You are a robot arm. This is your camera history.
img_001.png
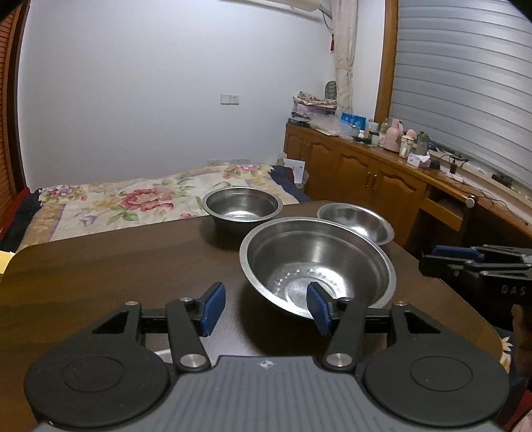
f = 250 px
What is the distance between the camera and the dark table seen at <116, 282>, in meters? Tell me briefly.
0.26 m or so.
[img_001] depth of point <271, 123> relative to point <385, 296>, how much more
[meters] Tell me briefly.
It's 1.99 m farther away.
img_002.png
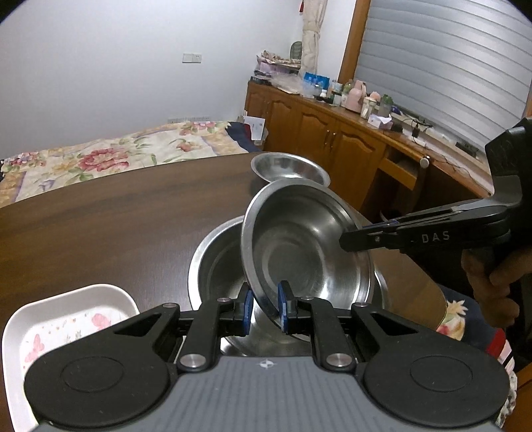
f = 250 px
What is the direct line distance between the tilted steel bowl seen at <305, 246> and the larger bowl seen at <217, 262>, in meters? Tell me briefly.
Somewhere around 0.08 m.
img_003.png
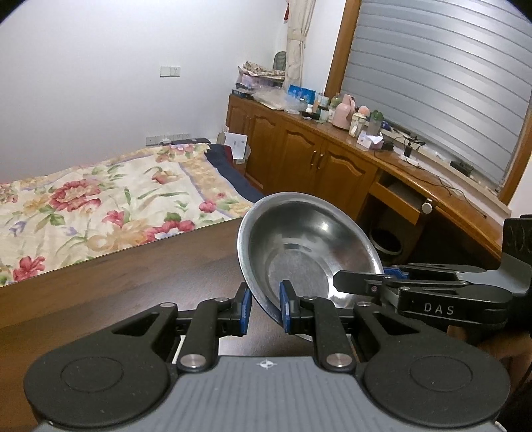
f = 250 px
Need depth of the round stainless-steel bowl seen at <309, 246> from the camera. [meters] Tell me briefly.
The round stainless-steel bowl seen at <309, 246> sits about 0.22 m away.
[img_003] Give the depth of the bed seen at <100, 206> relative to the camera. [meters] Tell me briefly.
Around 0.80 m.
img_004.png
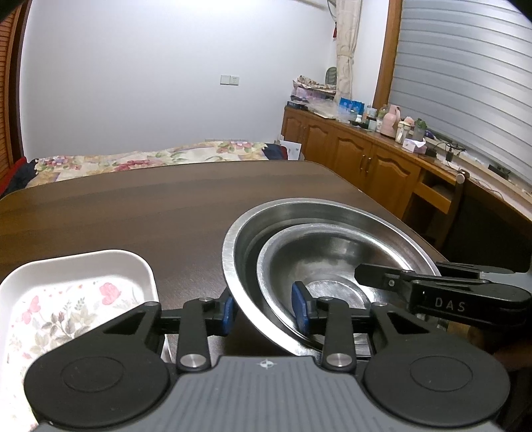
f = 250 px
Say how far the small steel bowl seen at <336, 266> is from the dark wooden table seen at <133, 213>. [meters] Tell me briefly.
About 0.24 m, straight-line.
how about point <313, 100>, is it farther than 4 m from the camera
nope
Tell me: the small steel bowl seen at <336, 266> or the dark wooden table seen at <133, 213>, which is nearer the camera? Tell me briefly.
I'd say the small steel bowl.
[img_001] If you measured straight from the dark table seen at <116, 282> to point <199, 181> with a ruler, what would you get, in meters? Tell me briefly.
They're about 1.11 m apart.
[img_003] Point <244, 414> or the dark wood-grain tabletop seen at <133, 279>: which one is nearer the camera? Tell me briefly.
Going with point <244, 414>.
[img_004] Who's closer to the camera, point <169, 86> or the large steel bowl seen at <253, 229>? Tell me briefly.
The nearer one is the large steel bowl seen at <253, 229>.
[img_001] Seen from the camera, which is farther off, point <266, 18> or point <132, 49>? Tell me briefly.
Point <266, 18> is further.
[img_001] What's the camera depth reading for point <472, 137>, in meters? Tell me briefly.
It's roughly 1.12 m from the lens.
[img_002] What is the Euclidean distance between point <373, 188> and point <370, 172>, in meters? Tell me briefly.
Around 0.10 m.
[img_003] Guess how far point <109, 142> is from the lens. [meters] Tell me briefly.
1.61 m or so.
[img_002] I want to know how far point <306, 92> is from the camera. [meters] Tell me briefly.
1.71 m, roughly.
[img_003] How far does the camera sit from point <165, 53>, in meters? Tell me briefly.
Estimated at 1.43 m.
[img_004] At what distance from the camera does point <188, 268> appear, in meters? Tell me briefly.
0.21 m, roughly.
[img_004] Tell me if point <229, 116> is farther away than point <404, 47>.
yep
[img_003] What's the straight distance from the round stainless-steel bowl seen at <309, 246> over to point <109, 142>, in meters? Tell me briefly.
Somewhere around 2.06 m.
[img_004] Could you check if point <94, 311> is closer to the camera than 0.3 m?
yep
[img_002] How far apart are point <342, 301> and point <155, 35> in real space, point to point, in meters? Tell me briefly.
Close to 2.21 m.
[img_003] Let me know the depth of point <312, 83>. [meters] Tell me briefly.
It's about 1.76 m away.
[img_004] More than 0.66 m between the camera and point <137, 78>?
yep
